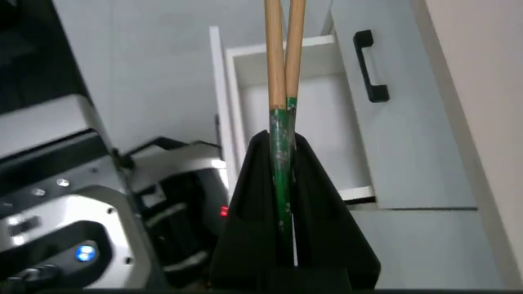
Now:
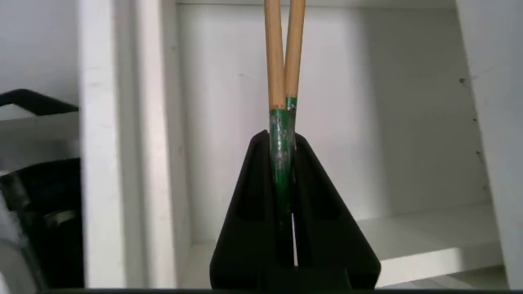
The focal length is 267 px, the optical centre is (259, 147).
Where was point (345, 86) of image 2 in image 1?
[332, 114]
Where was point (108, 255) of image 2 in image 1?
[233, 181]
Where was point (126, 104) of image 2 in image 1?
[234, 136]
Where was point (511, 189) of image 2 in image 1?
[370, 152]
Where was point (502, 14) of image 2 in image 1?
[359, 90]
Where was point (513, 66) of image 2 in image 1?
[363, 108]
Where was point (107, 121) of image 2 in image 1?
[230, 142]
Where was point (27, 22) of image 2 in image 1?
[151, 95]
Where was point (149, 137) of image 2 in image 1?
[240, 147]
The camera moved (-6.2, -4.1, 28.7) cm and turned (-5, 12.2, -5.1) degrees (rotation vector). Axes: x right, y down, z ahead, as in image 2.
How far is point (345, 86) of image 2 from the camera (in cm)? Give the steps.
Match in image 1: (332, 114)
Lens distortion: small
With the camera's turn undone = (332, 114) rotated by (5, -12.2, 5.1) degrees = (278, 96)
Shift in x = 278 - 345 = -67 px
Pixels from centre = 278 - 259 = 19 px
Depth = (focal length × move right - pixels from centre × move ahead) / shift = (267 × (-6.2) - 19 × 28.7) / (-67) = (-1655.4 - 545.3) / (-67) = -2200.7 / (-67) = 32.8 cm
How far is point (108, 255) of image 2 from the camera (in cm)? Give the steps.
Match in image 1: (233, 181)
Lens distortion: small
With the camera's turn undone = (233, 181) rotated by (5, -12.2, 5.1) degrees = (172, 153)
Shift in y = 153 - 255 = -102 px
Pixels from centre = 153 - 147 = 6 px
Depth = (focal length × move down - pixels from centre × move ahead) / shift = (267 × (-4.1) - 6 × 28.7) / (-102) = (-1094.7 - 172.2) / (-102) = -1266.9 / (-102) = 12.4 cm
